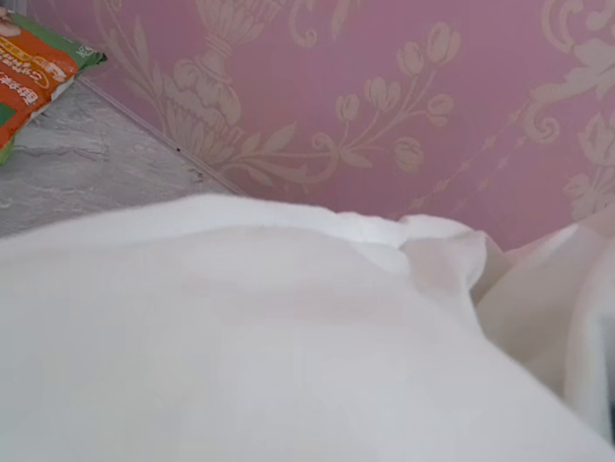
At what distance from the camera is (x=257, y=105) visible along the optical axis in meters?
0.464

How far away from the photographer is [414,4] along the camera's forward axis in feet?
1.231

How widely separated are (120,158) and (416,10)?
8.38 inches

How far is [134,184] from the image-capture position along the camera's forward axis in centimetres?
39.2

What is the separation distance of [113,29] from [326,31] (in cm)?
19.2

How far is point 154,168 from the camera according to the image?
0.410 metres

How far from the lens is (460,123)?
15.36 inches

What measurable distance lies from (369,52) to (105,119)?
0.187 meters

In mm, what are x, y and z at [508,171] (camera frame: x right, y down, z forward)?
(137, -37, 387)

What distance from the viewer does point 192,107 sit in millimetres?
494

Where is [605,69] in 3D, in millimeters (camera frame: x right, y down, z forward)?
(178, -90, 335)

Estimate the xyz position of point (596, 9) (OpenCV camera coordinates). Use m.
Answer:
(0.167, -0.119, 0.326)

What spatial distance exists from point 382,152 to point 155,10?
20.5 centimetres

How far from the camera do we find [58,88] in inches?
16.17

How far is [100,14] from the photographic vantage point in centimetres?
50.2

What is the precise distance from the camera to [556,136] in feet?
1.192
